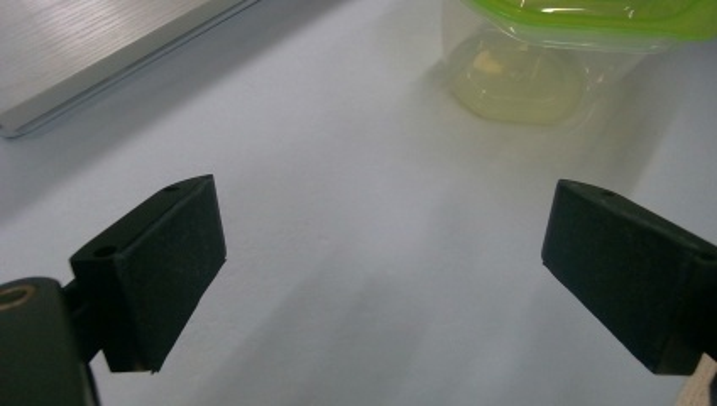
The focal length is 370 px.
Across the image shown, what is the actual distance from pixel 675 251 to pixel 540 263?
0.080 metres

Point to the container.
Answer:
(543, 51)

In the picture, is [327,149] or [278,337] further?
[327,149]

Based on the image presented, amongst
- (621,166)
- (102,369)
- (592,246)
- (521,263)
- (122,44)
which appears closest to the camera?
(592,246)

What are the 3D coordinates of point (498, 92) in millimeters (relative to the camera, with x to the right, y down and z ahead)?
(71, -57, 187)

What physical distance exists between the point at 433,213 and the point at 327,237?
4.4cm

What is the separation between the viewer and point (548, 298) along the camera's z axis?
13.2 cm

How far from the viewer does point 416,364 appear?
4.78 inches

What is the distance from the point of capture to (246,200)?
156 millimetres

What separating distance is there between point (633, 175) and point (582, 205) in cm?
10.9

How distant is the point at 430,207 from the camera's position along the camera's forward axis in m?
0.153

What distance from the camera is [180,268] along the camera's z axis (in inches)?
3.04

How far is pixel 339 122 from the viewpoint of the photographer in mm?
178

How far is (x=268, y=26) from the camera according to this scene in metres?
0.218

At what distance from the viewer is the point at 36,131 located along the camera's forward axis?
17.7 centimetres

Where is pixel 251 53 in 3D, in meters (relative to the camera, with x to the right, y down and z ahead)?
(-0.060, -0.084, 0.205)
